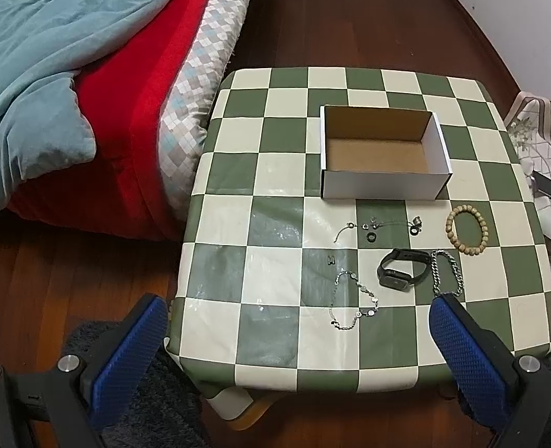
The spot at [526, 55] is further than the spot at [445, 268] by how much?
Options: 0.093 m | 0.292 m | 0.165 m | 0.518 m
0.518 m

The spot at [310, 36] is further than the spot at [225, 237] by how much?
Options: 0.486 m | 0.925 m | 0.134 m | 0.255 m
0.925 m

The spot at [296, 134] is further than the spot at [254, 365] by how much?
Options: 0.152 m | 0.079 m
0.152 m

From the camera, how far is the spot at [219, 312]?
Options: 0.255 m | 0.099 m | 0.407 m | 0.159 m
0.407 m

